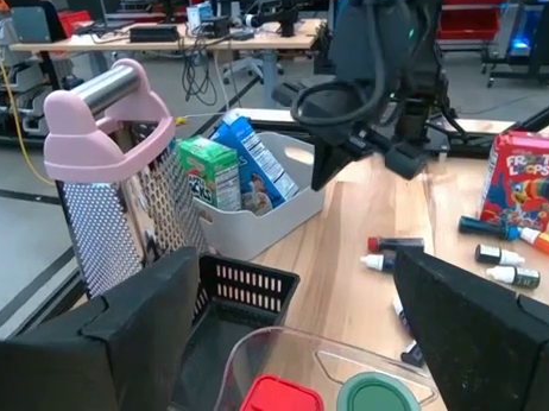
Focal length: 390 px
Q: Would reaching the green lid at 373,392 require the gripper fingertips to move farther than 10 cm in a straight line?
Options: Yes | No
A: Yes
Q: The tray at 246,290 stays where it is. Does the red lid at 276,393 need to move up or down in the image to get there?
Options: up | down
A: up
Q: which way does the tray at 246,290 need to move to get to the green lid at 373,392? left or right?
Options: right | left
A: right
Q: To be at the tray at 246,290, must the red lid at 276,393 go farther from the camera or closer to it?
Options: farther | closer
A: farther
Q: The green lid at 373,392 stays where it is. Does the red lid at 276,393 need to be moved left or right to reach it?
Options: left | right
A: right
